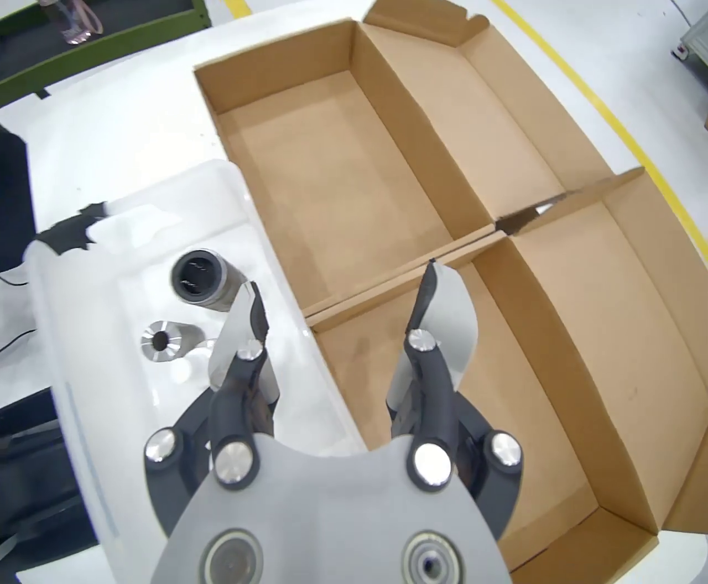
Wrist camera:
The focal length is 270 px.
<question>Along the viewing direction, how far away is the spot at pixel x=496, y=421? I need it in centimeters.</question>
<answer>27.4 centimeters</answer>
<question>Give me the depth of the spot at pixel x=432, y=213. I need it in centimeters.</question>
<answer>32.5 centimeters</answer>
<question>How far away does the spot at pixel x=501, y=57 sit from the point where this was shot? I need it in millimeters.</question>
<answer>381 millimeters</answer>
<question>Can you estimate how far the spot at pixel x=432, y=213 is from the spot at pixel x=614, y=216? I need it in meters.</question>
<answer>0.240 meters</answer>
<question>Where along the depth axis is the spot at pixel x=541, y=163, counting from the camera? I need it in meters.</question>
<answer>0.360 meters</answer>
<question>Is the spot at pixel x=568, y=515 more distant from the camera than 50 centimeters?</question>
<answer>no</answer>
